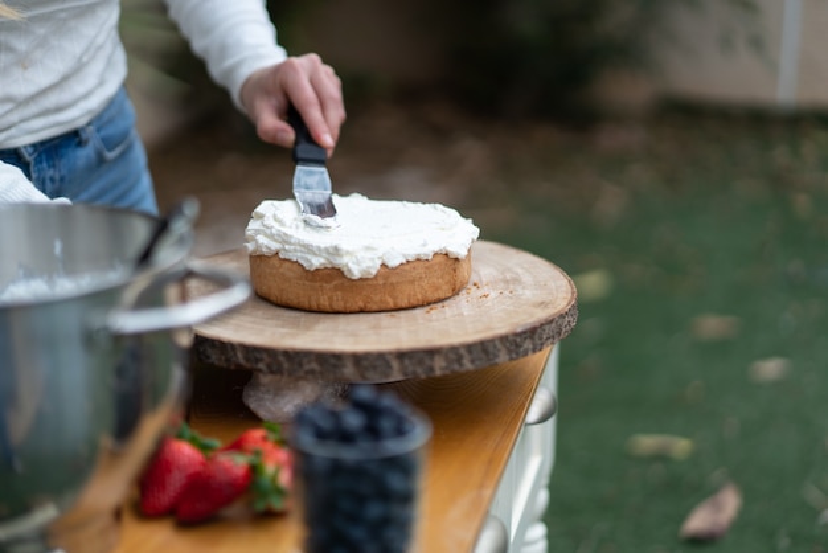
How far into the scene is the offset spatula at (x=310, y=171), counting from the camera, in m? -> About 1.349 m from the camera.
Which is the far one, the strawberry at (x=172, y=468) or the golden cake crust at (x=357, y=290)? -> The golden cake crust.
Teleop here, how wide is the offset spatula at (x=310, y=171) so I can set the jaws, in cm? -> 2.7 cm or so.
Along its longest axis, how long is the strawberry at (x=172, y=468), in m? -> Best guess, 0.063 m.
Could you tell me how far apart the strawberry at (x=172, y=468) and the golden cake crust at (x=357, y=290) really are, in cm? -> Approximately 26.0 cm.
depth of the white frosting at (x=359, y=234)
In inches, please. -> The white frosting at (x=359, y=234) sits about 49.9 in away.
